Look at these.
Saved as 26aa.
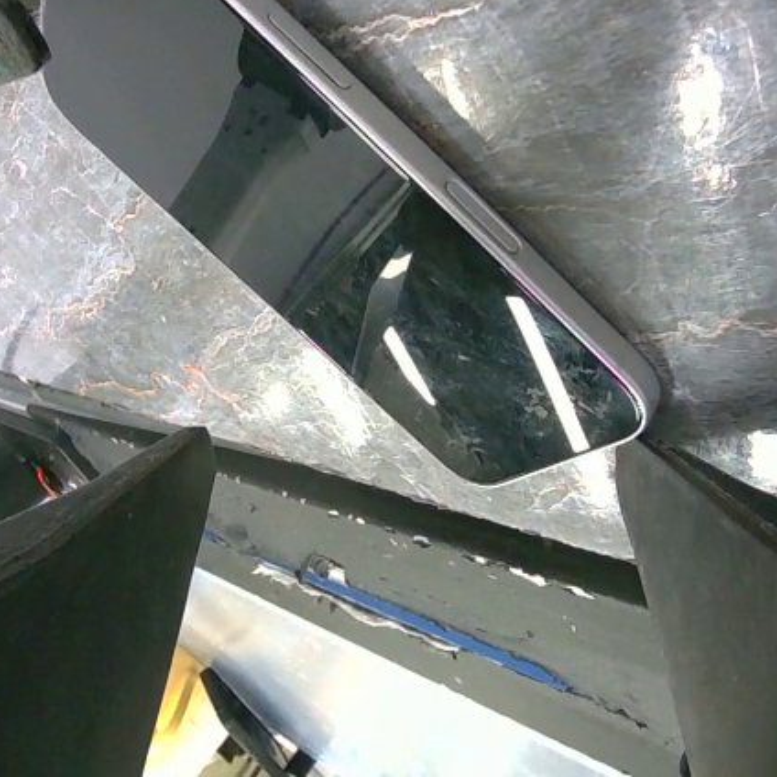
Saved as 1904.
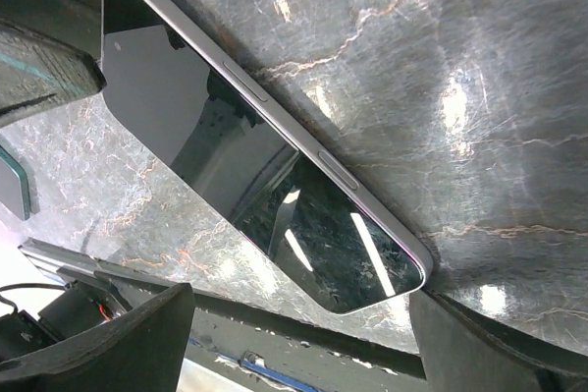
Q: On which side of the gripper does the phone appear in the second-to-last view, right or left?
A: Left
